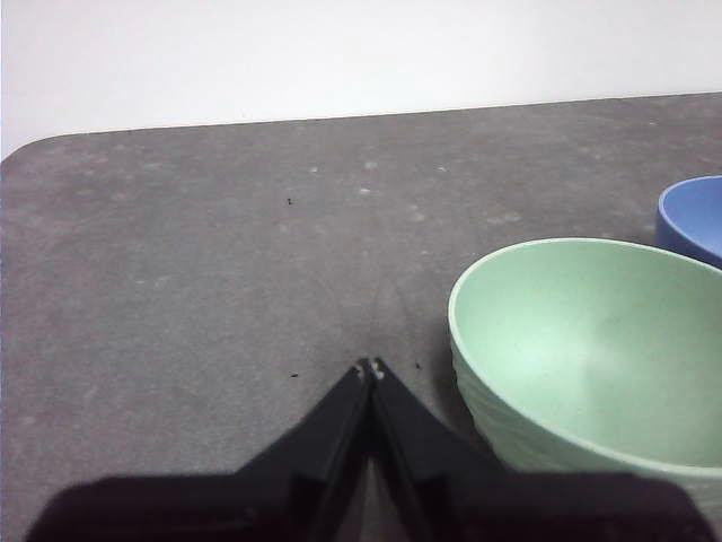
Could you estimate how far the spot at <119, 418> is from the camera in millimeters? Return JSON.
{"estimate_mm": 286}
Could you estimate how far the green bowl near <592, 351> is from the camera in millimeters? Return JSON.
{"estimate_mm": 293}
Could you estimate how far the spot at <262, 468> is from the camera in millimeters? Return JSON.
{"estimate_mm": 80}
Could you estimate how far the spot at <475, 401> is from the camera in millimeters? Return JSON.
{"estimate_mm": 212}
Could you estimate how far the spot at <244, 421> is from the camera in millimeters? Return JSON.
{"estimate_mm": 282}
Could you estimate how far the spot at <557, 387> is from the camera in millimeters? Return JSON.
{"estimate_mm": 283}
